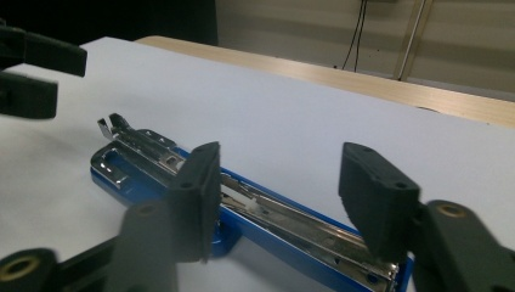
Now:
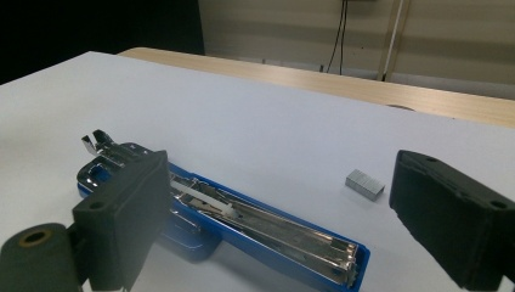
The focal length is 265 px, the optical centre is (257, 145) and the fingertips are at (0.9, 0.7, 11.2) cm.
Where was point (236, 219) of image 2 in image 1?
[261, 215]
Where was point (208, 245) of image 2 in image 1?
[227, 240]
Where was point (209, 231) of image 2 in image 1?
[228, 226]
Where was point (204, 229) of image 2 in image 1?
[224, 223]
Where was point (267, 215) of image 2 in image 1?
[296, 213]
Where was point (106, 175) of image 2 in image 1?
[120, 161]
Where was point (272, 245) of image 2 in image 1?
[300, 245]
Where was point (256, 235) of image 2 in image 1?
[284, 234]
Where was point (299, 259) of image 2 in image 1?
[330, 263]
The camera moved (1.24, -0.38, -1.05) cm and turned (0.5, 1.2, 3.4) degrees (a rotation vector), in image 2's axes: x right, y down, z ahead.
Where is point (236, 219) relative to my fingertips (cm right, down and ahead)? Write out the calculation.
Match in image 1: (261, 215)
Lens distortion: small
Corrected for the turn = (261, 215) rotated by (-0.5, -1.2, -3.4) degrees = (260, 217)
Shift in x = 260 - 236 = 24 px
Pixels from centre = 260 - 257 = 3 px
Depth = (focal length · move right - pixels from centre · move ahead) / shift = (265 · 1.24 - 3 · (-1.05)) / 24 = (328.6 - (-3.15)) / 24 = 331.75 / 24 = 13.8 cm
Right of the camera = (x - centre x) · depth / focal length = (236 - 257) · 13.8 / 265 = -1.1 cm
Down from the camera = (y - centre y) · depth / focal length = (219 - 145) · 13.8 / 265 = 3.9 cm
From the fingertips = (right, down, depth) - fingertips = (-1.1, 3.9, 13.8) - (0.9, 0.7, 11.2) = (-2.0, 3.2, 2.6) cm
Between the fingers? no
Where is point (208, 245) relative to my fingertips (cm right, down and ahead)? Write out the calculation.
Match in image 1: (227, 240)
Lens distortion: small
Corrected for the turn = (227, 240) rotated by (-0.5, -1.2, -3.4) degrees = (227, 245)
Shift in x = 227 - 208 = 19 px
Pixels from centre = 227 - 257 = -30 px
Depth = (focal length · move right - pixels from centre · move ahead) / shift = (265 · 1.24 - (-30) · (-1.05)) / 19 = (328.6 - 31.5) / 19 = 297.1 / 19 = 15.6 cm
Right of the camera = (x - centre x) · depth / focal length = (208 - 257) · 15.6 / 265 = -2.9 cm
Down from the camera = (y - centre y) · depth / focal length = (245 - 145) · 15.6 / 265 = 5.9 cm
From the fingertips = (right, down, depth) - fingertips = (-2.9, 5.9, 15.6) - (0.9, 0.7, 11.2) = (-3.8, 5.2, 4.4) cm
Between the fingers? no
